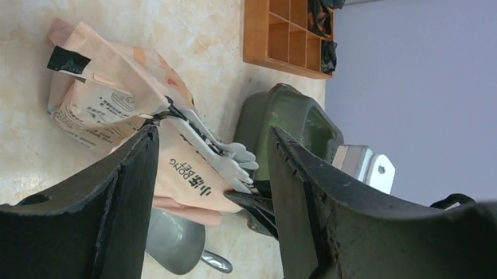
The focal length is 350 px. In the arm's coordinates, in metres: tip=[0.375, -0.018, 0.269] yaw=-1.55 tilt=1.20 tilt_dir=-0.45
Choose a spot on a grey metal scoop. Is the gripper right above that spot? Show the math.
Grey metal scoop: at (175, 239)
Where the gripper would land: (2, 130)
Gap right in the picture ≈ 0.237 m
Gap up in the picture ≈ -0.155 m
Picture right, in the arm's axes = (cos(yaw), sin(yaw)) = (cos(-1.55), sin(-1.55)) = (0.021, -1.000)
Picture up, in the arm's axes = (-sin(yaw), cos(yaw)) = (1.000, 0.021)
Move = gap right × picture right + gap up × picture up = 0.237 × (0.021, -1.000) + (-0.155) × (1.000, 0.021) = (-0.150, -0.240) m
Goal = tip + move = (0.375, -0.018) + (-0.150, -0.240) = (0.225, -0.258) m
Distance to move = √((-0.150)² + (-0.240)²) = 0.283 m
Lined up (within 0.02 m)? 0.283 ≥ 0.02, so no
